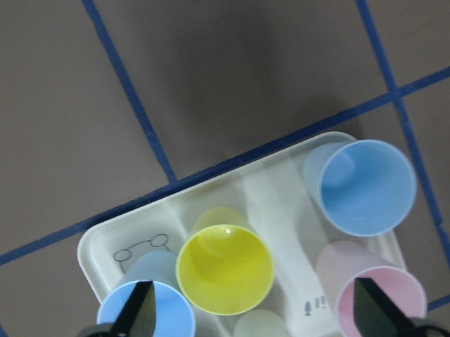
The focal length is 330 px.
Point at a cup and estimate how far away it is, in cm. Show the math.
Pixel: (361, 182)
Edges: (356, 141), (364, 236)
Size in pixels = √((364 − 356)² + (236 − 141)²) = 95 px
Real size ≈ 7.9 cm
Depth = focal length × real size / size in pixels = 330 × 7.9 / 95 = 27.4 cm
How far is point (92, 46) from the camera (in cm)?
26.6
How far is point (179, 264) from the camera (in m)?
0.259
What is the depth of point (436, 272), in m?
0.319
